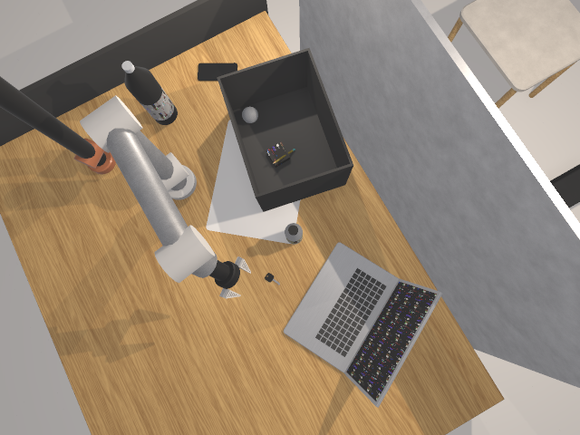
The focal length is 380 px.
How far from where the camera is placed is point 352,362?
3.920 ft

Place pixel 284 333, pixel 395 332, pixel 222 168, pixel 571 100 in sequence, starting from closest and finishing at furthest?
pixel 395 332, pixel 284 333, pixel 222 168, pixel 571 100

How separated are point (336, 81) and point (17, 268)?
1817 millimetres

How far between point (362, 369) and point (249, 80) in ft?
3.162

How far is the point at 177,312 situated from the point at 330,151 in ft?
2.479

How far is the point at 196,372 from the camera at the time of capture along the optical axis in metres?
1.232

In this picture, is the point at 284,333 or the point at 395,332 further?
the point at 284,333

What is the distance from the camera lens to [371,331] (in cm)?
121.2

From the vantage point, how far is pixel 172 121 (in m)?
1.385

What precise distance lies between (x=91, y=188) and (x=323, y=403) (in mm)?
1073

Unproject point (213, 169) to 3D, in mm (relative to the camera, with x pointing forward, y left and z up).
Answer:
(1351, 271, 172)

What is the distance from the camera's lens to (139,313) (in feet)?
4.172

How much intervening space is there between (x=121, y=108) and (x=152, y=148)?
0.187 m

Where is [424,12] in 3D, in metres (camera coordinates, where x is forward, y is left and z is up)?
(0.878, -0.310, 0.472)

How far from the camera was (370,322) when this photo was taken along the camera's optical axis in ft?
4.034

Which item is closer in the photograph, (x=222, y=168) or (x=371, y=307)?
(x=371, y=307)

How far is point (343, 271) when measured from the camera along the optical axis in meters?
1.261

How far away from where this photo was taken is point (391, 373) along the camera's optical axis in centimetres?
102.2

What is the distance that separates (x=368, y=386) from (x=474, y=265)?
0.552 metres

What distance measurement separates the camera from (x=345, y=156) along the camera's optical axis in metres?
1.136

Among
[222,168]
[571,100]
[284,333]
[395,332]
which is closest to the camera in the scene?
[395,332]

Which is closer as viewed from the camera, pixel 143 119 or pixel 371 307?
pixel 371 307

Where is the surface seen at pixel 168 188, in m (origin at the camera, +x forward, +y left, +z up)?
(1.206, 0.385, 0.093)
